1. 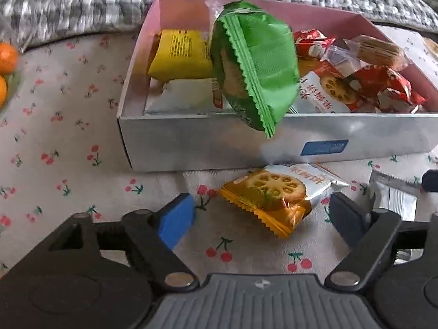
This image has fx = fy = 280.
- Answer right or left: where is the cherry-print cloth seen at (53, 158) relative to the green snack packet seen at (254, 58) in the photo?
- left
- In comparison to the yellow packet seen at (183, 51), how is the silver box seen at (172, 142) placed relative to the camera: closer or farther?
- closer
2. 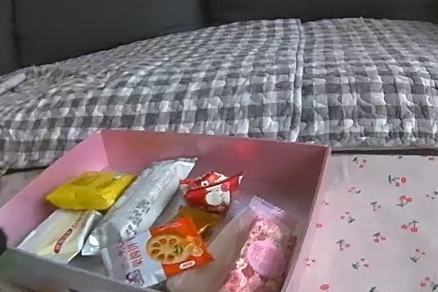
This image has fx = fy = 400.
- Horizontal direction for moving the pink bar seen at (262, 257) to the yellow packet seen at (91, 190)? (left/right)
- left
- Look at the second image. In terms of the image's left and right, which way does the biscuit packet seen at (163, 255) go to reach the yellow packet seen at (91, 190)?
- left
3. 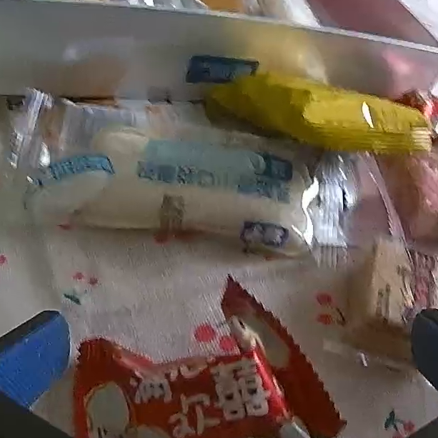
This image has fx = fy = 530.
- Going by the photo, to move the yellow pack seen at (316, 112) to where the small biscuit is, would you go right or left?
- right
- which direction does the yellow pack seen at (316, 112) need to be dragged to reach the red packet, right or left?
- left
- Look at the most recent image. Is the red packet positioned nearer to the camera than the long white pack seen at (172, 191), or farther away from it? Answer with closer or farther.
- closer
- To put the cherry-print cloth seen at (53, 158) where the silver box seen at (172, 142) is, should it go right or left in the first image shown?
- right
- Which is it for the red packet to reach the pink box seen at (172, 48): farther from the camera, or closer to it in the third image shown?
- farther
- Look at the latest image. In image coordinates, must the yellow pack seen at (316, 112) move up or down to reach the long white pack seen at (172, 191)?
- down
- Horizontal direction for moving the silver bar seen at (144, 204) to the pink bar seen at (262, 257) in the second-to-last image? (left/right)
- right
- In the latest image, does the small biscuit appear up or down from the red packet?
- up
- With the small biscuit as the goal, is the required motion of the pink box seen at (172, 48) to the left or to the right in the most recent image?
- right
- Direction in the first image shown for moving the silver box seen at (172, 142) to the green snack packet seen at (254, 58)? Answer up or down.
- up
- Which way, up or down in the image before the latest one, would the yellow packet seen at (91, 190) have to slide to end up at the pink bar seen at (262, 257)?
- down
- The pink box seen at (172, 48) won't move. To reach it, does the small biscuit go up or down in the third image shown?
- up
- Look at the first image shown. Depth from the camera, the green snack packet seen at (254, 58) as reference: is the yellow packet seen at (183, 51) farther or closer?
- farther
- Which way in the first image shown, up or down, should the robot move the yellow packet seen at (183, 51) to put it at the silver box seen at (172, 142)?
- down
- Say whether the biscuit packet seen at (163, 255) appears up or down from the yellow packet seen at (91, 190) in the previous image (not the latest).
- down
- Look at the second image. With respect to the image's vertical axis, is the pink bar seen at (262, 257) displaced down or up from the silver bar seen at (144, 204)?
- down
